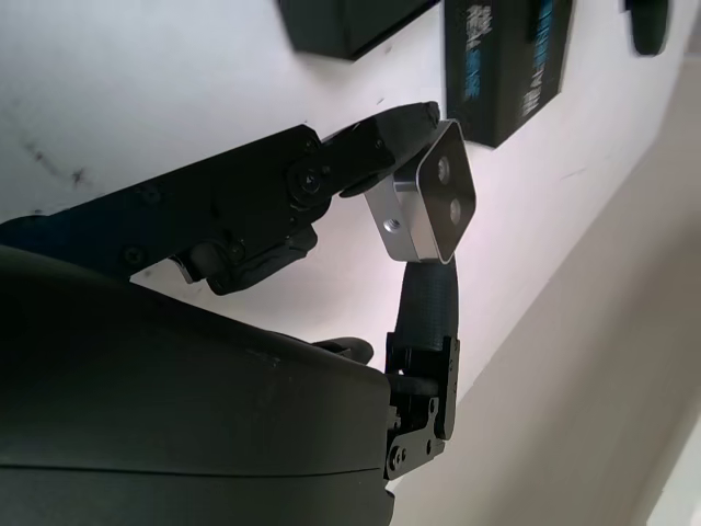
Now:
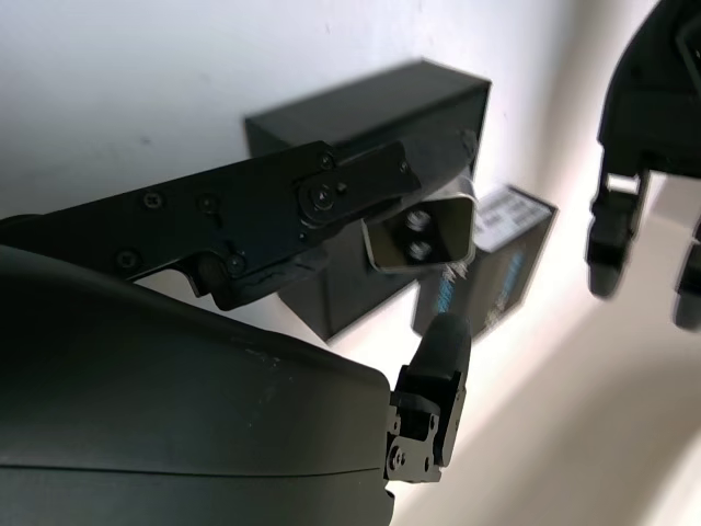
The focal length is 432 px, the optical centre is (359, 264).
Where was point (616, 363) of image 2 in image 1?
[668, 206]
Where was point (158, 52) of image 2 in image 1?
out of view
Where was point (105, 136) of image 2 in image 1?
out of view
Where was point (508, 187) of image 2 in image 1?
out of view
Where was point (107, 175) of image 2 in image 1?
out of view
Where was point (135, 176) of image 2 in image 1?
out of view
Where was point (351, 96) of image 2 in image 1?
out of view
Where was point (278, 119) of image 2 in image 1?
out of view
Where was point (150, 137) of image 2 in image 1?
out of view
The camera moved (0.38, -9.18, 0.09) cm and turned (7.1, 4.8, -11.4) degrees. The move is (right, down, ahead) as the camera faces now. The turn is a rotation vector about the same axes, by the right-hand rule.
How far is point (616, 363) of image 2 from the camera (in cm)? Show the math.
Same point in image 1: (668, 206)
Lens distortion: small
With the camera's turn undone = (668, 206) rotated by (-7.1, -4.8, 11.4) degrees = (616, 316)
Disparity in y = 316 - 363 = -47 px
Pixels from centre = 316 - 264 = 52 px
Depth = (focal length * move down - pixels from centre * move ahead) / disparity = (432 * (-9.18) - 52 * 0.09) / (-47) = (-3965.76 - 4.68) / (-47) = -3970.44 / (-47) = 84.5 cm
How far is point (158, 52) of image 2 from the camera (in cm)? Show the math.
Same point in image 1: out of view, so can't triangulate
Depth ≈ 11.7 cm
